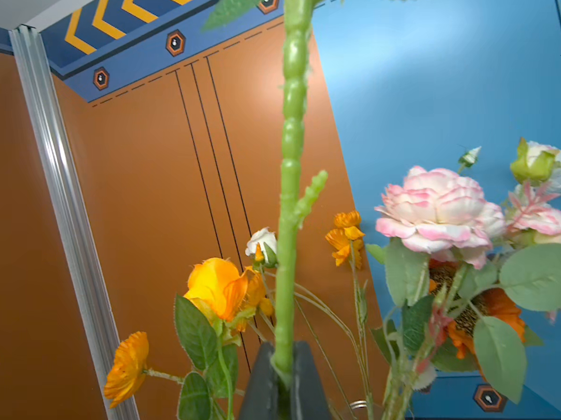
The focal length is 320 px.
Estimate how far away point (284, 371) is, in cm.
7.9
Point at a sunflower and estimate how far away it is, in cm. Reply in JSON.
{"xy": [127, 376], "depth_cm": 29.8}
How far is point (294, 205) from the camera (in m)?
0.079
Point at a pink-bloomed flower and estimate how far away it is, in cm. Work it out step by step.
Pixel: (438, 214)
Edge pixels: (427, 252), (457, 174)
Span in pixels = √((457 - 427)² + (252 - 174)²) = 84 px
Actual span ≈ 5.3 cm
Depth = focal length · actual span / span in pixels = 320 · 5.3 / 84 = 20.2 cm
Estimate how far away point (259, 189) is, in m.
0.588
